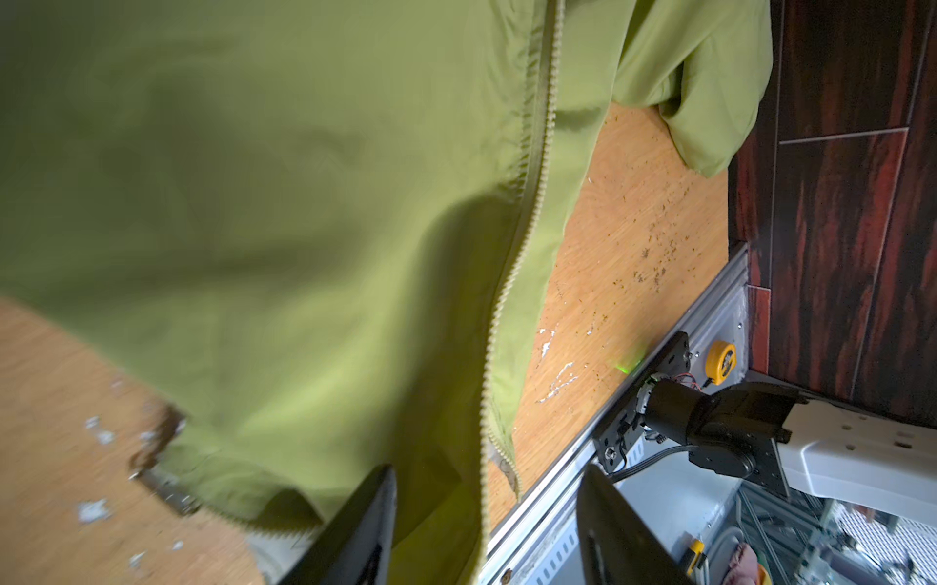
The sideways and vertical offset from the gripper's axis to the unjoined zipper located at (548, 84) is 3.4 centimetres right and 10.3 centimetres up.
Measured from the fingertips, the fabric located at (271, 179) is 12.8 centimetres away.
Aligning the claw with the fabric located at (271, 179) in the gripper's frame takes 8.0 centimetres left and 6.9 centimetres up.
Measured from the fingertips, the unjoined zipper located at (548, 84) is 16.5 centimetres away.
